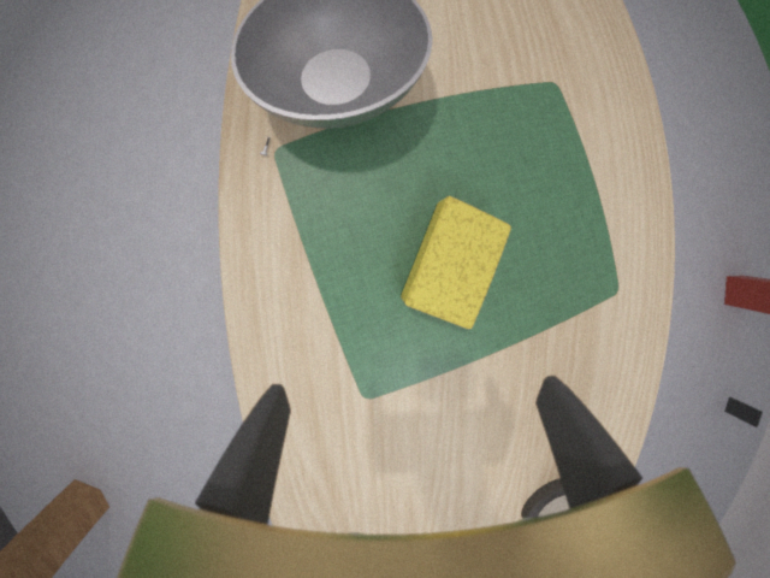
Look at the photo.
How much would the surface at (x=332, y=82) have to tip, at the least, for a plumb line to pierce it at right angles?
0 degrees.
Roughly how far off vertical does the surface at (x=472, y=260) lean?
90 degrees.
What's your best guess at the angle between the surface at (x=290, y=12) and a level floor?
66 degrees.
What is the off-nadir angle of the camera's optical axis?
8 degrees.
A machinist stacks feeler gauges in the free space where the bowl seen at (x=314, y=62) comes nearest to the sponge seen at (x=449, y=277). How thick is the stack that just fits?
8 centimeters.
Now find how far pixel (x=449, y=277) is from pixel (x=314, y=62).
24 centimeters.
